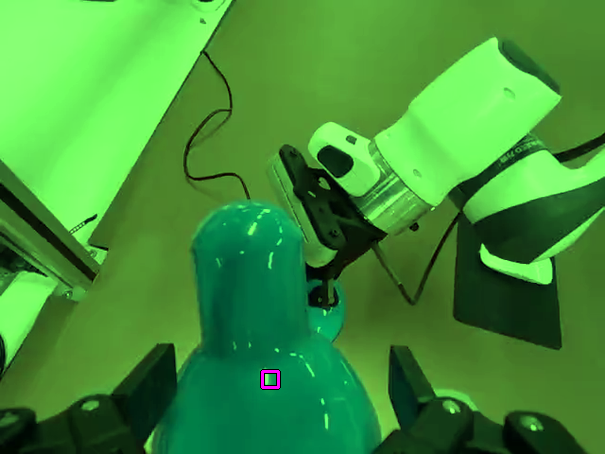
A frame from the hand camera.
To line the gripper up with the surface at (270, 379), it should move 0.5 centimetres left and 0.6 centimetres down.
